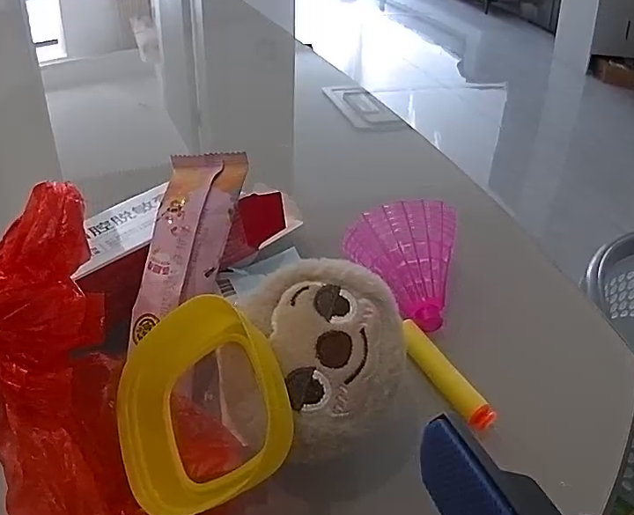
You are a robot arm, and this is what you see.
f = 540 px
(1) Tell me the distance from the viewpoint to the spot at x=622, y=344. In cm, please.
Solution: about 29.9 cm
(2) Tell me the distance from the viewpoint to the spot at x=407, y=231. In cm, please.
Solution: about 30.8 cm
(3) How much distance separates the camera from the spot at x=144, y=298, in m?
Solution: about 0.239 m
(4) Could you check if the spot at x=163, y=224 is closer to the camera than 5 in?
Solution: no
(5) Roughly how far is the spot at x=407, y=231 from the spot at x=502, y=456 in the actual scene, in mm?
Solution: about 135 mm
